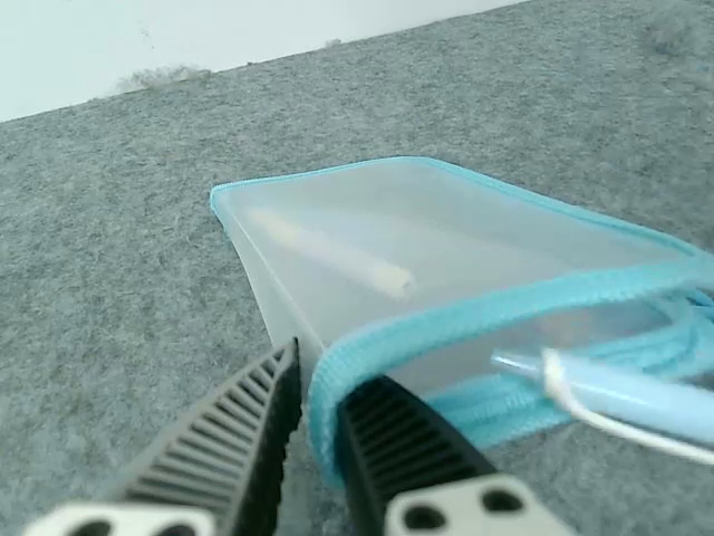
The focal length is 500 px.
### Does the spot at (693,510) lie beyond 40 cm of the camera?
Nope.

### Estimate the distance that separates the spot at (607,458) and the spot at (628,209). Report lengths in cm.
Roughly 12.8 cm.

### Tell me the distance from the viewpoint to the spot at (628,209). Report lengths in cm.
Roughly 25.0 cm.

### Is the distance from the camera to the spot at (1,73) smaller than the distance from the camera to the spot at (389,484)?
Nope.

